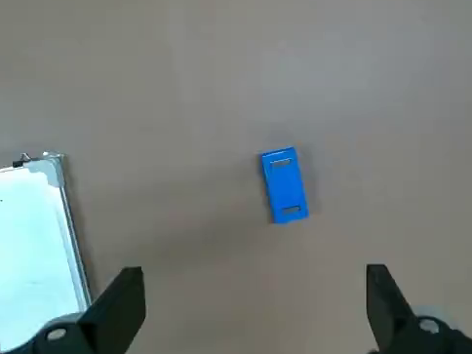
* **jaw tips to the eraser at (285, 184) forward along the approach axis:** 39.9 cm
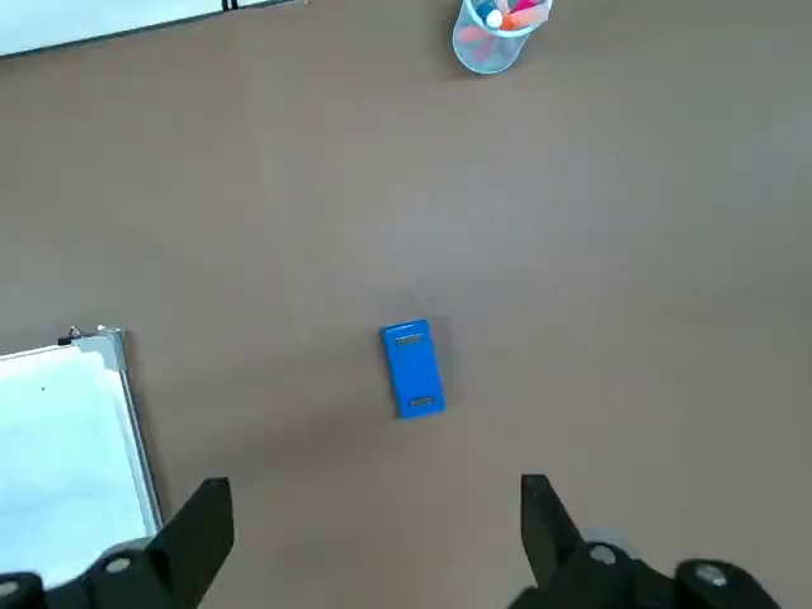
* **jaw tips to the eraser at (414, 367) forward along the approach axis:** 39.6 cm
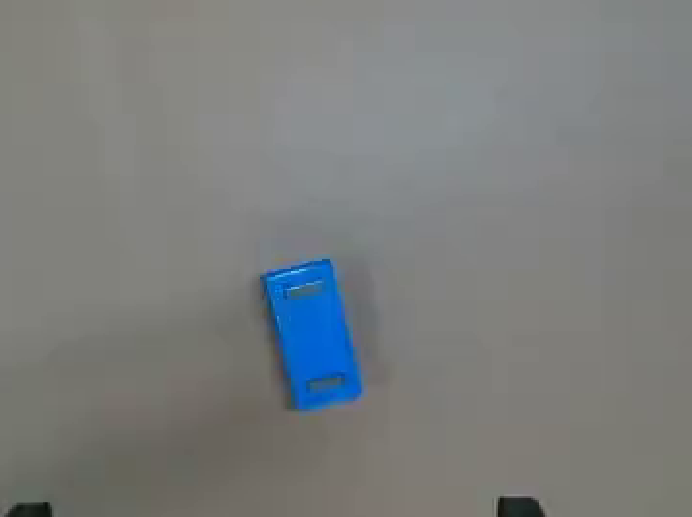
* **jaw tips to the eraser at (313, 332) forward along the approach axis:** 40.4 cm
